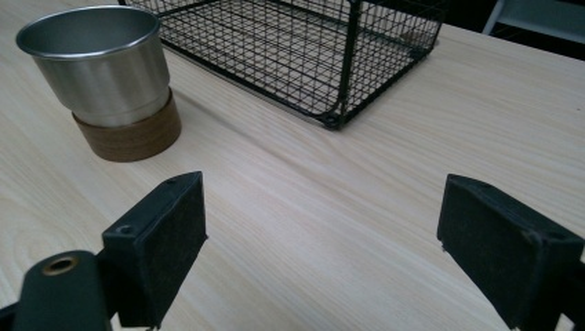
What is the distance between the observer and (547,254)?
60 millimetres

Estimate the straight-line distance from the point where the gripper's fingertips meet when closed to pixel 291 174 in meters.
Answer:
0.107

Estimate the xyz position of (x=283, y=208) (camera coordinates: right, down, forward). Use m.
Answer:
(-0.006, 0.029, 0.197)

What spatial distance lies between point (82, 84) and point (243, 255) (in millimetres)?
136

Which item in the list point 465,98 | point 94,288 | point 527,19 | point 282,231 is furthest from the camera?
point 527,19

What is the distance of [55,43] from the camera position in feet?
0.658

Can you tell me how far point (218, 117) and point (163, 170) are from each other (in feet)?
0.231

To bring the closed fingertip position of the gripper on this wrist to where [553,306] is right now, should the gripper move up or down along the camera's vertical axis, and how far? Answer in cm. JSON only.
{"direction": "down", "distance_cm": 2.4}

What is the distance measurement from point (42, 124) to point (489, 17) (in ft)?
7.460

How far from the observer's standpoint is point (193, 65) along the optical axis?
326 mm

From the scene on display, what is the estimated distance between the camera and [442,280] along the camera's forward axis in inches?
6.55

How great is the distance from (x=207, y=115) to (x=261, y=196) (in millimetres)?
104

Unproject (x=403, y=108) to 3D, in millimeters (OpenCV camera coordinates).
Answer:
(105, -54, 283)

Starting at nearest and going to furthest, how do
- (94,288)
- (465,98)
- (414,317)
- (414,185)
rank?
(94,288)
(414,317)
(414,185)
(465,98)

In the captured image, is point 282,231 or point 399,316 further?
point 282,231

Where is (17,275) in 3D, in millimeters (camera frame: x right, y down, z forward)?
(-147, 59, 160)

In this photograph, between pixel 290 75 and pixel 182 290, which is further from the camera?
pixel 290 75

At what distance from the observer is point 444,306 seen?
156 millimetres

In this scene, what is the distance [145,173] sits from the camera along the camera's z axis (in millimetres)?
215

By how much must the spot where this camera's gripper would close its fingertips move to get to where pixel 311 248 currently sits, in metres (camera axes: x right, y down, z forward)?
(0.002, 0.043, 0.065)

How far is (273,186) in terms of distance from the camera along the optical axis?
0.689 feet

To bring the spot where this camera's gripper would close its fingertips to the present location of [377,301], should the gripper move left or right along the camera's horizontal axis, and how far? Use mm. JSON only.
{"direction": "right", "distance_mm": 36}

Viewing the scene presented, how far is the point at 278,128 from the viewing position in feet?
0.836

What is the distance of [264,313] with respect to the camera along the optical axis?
151 millimetres

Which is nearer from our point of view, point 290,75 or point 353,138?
point 353,138

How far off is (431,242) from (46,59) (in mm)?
243

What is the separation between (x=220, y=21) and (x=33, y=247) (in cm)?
34.5
